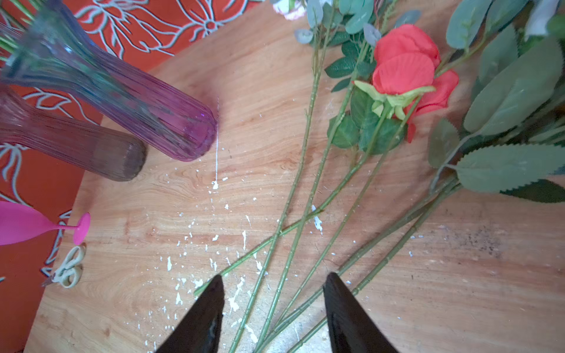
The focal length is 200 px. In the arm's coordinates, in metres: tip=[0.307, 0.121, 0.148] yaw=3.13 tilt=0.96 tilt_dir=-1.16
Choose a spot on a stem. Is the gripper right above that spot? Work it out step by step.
Stem: pixel (452, 189)
Where the gripper would land: (339, 267)
Error right in the picture: about 0.104 m
Error up in the picture: about 0.059 m
Picture right, in the arm's axes = (cos(yaw), sin(yaw)) = (cos(3.13), sin(3.13)) = (-1.000, 0.012)
Picture up, in the arm's axes = (-sin(yaw), cos(yaw)) = (-0.012, -1.000)
Move = error right * picture right + error up * picture up = 0.104 * (-1.000, 0.012) + 0.059 * (-0.012, -1.000) = (-0.105, -0.058) m
Target = tip + move = (0.307, 0.121) + (-0.105, -0.058) = (0.202, 0.063) m
Distance to move = sqrt((-0.105)^2 + (-0.058)^2) = 0.120 m
Lined up (within 0.02 m)? 0.120 >= 0.02, so no
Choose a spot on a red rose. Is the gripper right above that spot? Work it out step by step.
Red rose: pixel (407, 53)
Where the gripper would land: (339, 267)
Error right in the picture: about 0.094 m
Error up in the picture: about 0.172 m
Picture right, in the arm's axes = (cos(yaw), sin(yaw)) = (cos(3.13), sin(3.13)) = (-1.000, 0.012)
Picture up, in the arm's axes = (-sin(yaw), cos(yaw)) = (-0.012, -1.000)
Move = error right * picture right + error up * picture up = 0.094 * (-1.000, 0.012) + 0.172 * (-0.012, -1.000) = (-0.096, -0.171) m
Target = tip + move = (0.307, 0.121) + (-0.096, -0.171) = (0.211, -0.050) m
Distance to move = sqrt((-0.096)^2 + (-0.171)^2) = 0.196 m
Lined up (within 0.02 m)? 0.196 >= 0.02, so no
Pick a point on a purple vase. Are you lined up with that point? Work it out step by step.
Purple vase: pixel (57, 60)
Where the gripper would land: (339, 267)
Error right in the picture: about -0.201 m
Error up in the picture: about 0.177 m
Picture right, in the arm's axes = (cos(yaw), sin(yaw)) = (cos(3.13), sin(3.13)) = (-1.000, 0.012)
Picture up, in the arm's axes = (-sin(yaw), cos(yaw)) = (-0.012, -1.000)
Move = error right * picture right + error up * picture up = -0.201 * (-1.000, 0.012) + 0.177 * (-0.012, -1.000) = (0.199, -0.179) m
Target = tip + move = (0.307, 0.121) + (0.199, -0.179) = (0.506, -0.058) m
Distance to move = sqrt(0.199^2 + (-0.179)^2) = 0.268 m
Lined up (within 0.02 m)? 0.268 >= 0.02, so no
